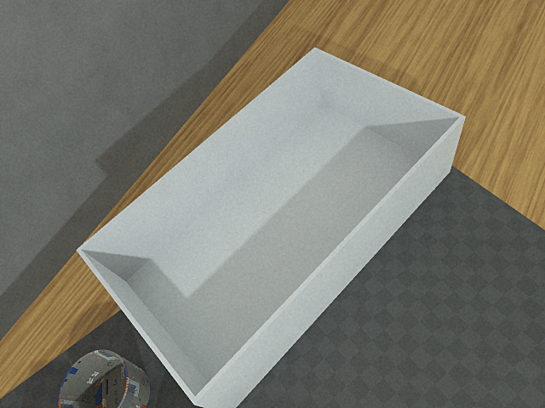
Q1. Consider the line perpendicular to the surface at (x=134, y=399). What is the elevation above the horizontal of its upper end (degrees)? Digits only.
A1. 5

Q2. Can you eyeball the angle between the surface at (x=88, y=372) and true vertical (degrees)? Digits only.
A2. 5

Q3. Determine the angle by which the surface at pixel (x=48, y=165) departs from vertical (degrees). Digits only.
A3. 0

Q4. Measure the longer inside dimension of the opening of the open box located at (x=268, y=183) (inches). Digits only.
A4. 12.4

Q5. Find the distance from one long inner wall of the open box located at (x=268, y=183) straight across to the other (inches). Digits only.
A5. 6.8

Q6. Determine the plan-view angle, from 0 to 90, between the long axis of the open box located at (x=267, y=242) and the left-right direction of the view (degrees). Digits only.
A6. 45

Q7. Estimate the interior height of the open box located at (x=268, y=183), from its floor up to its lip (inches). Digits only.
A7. 3.2

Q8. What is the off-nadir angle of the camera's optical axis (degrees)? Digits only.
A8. 34

